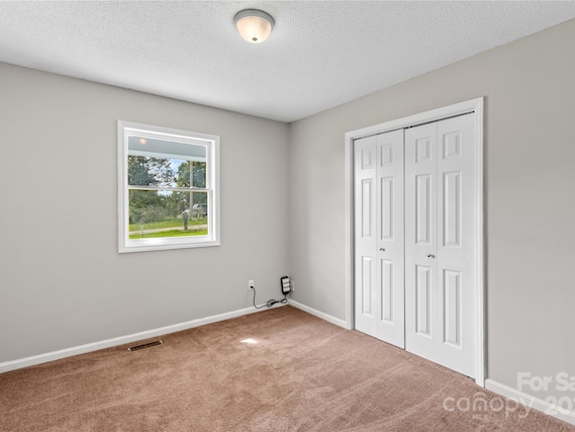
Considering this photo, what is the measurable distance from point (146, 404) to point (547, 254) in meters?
2.92

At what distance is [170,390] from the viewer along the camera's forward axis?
93.7 inches

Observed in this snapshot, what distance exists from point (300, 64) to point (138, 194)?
7.02 feet

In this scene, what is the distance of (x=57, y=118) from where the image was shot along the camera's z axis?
113 inches

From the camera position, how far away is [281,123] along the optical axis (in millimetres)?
4341

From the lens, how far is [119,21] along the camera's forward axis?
2065 millimetres

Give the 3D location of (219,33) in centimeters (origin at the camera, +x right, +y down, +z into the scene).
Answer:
(-46, -125, 218)

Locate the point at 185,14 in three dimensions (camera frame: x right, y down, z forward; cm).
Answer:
(-63, -125, 198)

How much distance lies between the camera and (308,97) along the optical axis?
11.1ft

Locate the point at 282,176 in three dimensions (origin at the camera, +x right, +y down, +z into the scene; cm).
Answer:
(-6, -55, 436)

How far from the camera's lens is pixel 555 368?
2.00 m

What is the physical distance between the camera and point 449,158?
2.59 m

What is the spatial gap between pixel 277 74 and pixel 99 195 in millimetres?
2041

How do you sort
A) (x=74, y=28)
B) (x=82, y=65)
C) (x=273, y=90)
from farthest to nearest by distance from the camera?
1. (x=273, y=90)
2. (x=82, y=65)
3. (x=74, y=28)

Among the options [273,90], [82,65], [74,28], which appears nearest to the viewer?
[74,28]

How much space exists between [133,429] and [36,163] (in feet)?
7.55

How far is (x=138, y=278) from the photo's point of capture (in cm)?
330

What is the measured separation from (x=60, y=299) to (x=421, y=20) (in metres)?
3.65

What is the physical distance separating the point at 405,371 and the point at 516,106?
7.21ft

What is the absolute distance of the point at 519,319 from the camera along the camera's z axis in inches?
85.2

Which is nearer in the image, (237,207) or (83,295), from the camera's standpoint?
(83,295)

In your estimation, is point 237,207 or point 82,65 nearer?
point 82,65

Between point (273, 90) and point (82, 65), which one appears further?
point (273, 90)
